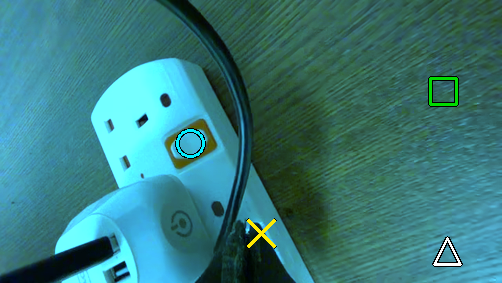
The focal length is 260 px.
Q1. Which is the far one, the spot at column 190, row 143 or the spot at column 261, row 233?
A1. the spot at column 190, row 143

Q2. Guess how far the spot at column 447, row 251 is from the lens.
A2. approximately 10 centimeters

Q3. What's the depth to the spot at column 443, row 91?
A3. approximately 10 centimeters

